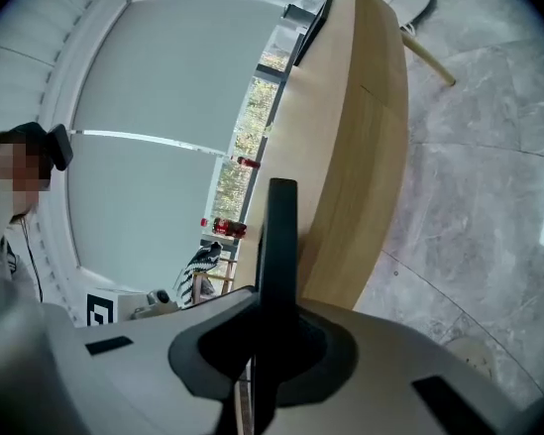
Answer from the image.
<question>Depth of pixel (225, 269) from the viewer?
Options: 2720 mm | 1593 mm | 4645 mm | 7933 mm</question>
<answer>1593 mm</answer>
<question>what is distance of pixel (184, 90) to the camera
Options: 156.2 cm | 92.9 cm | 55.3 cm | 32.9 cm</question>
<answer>92.9 cm</answer>
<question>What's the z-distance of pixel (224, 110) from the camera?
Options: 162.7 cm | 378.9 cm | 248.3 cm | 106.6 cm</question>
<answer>106.6 cm</answer>
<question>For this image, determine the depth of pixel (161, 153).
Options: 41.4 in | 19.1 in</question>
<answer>41.4 in</answer>
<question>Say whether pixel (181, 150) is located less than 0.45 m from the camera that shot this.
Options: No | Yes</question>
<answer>No</answer>
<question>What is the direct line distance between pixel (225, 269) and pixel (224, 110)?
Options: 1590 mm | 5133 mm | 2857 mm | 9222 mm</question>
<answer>1590 mm</answer>
